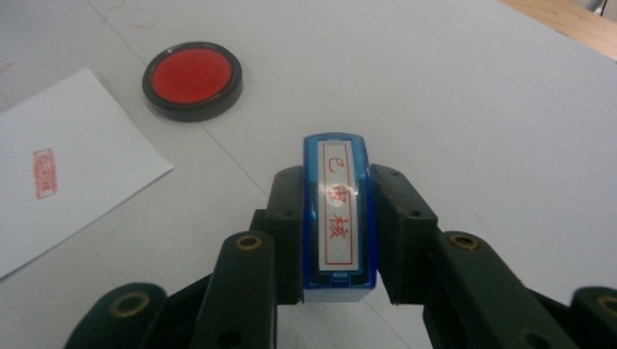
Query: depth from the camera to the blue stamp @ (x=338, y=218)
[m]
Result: 0.086 meters
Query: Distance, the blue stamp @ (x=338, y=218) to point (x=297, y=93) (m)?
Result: 0.166 meters
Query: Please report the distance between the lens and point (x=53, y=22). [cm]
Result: 26.6 centimeters
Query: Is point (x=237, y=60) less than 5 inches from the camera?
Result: nope
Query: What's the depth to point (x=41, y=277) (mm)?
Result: 164 millimeters
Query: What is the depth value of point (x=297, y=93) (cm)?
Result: 23.5 centimeters
